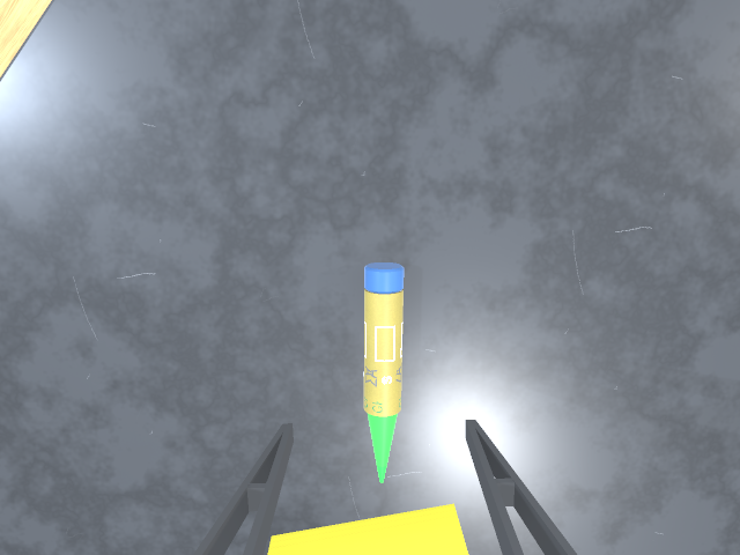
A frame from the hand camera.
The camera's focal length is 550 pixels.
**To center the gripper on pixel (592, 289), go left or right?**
right

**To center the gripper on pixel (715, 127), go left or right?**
right

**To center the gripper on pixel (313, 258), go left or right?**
left

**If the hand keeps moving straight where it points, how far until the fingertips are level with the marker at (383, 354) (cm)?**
roughly 8.4 cm

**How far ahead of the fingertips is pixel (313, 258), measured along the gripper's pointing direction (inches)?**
roughly 3.9 in

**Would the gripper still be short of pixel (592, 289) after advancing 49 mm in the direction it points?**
yes

